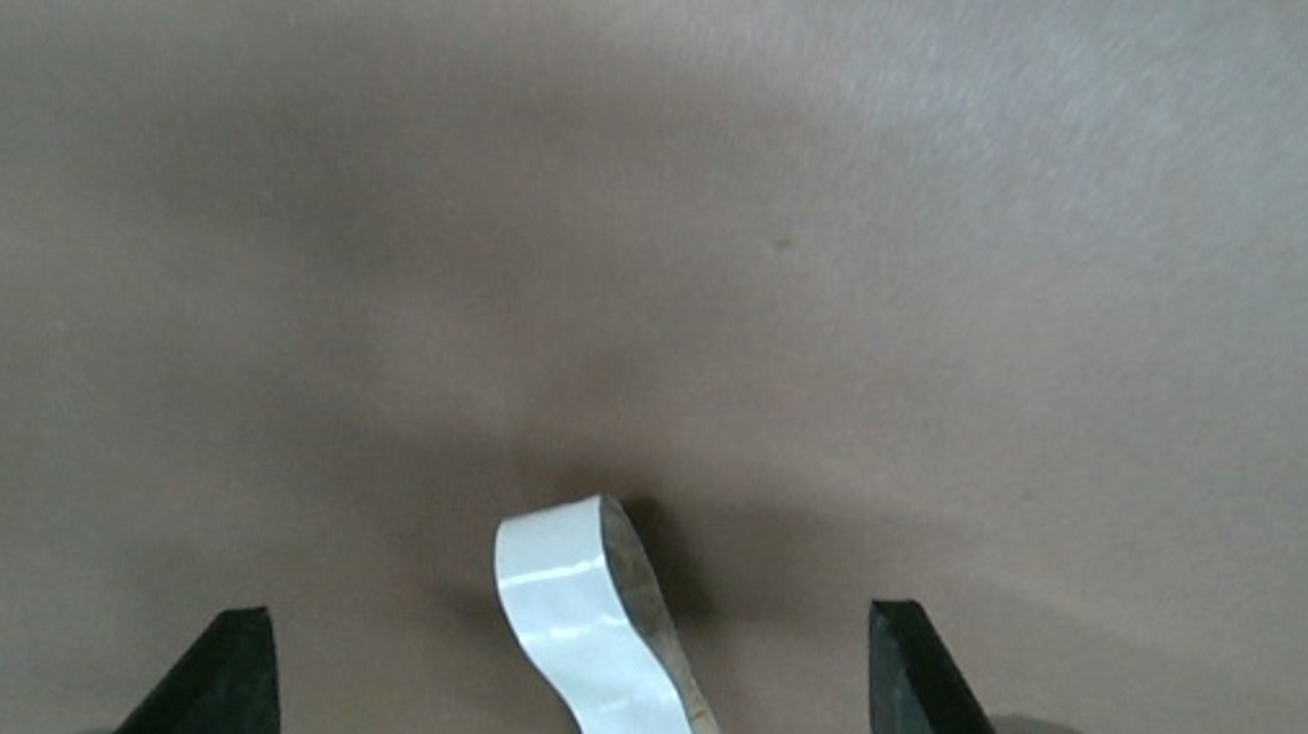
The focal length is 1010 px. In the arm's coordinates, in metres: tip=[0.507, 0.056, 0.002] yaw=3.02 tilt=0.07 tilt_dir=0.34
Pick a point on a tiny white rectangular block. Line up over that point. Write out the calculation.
Tiny white rectangular block: pixel (616, 680)
Going straight down, the gripper lands at: (573, 623)
Offset right in the image: about 0.007 m
Offset up in the image: about -0.003 m
Image right, in the arm's axes = (cos(yaw), sin(yaw)) = (cos(3.02), sin(3.02)) = (-0.993, 0.121)
Image up, in the arm's axes = (-sin(yaw), cos(yaw)) = (-0.121, -0.993)
Move = offset right * image right + offset up * image up = 0.007 * (-0.993, 0.121) + (-0.003) * (-0.121, -0.993) = (-0.007, 0.004) m
Target = tip + move = (0.507, 0.056) + (-0.007, 0.004) = (0.500, 0.060) m
Length of the move = sqrt((-0.007)^2 + 0.004^2) = 0.008 m
Lined up already (within 0.02 m)? 0.008 < 0.02, so yes
